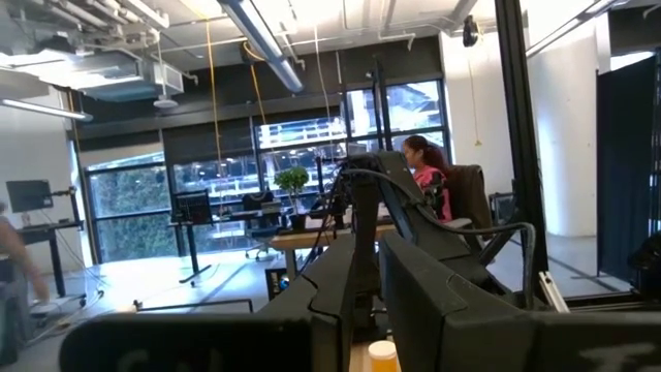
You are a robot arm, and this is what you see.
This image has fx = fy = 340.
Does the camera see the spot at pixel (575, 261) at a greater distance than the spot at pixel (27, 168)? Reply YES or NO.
NO
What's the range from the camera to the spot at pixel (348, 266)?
Estimated at 0.3 feet.
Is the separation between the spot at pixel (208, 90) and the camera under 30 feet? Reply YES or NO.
YES
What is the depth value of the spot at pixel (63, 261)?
About 12.5 feet from the camera.
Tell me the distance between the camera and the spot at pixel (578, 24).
The depth is 11.4 feet.
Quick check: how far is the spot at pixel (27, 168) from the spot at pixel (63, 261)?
Close to 3.9 feet.
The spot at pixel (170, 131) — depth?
Depth: 15.4 feet.
